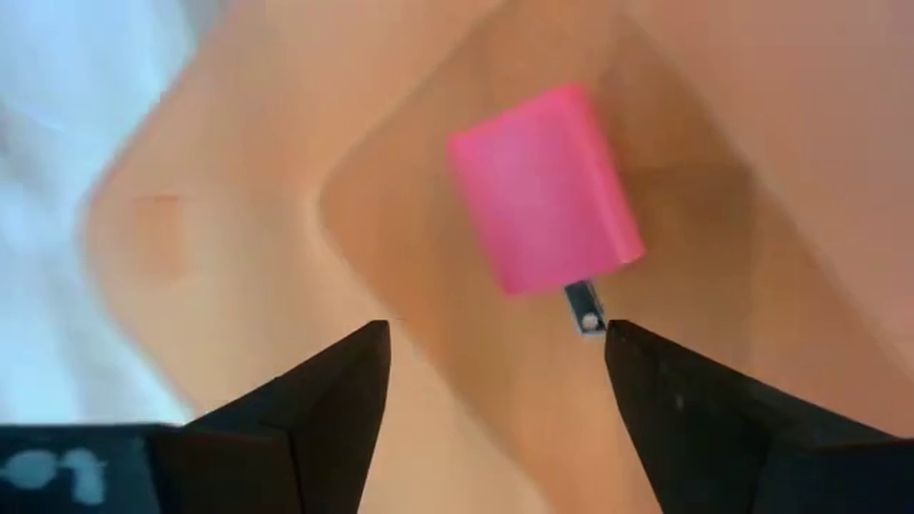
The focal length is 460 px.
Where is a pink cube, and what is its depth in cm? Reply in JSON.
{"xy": [543, 189], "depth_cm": 9.9}
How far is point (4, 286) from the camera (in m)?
0.199
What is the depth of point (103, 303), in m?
0.188
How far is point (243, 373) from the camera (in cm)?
17.8
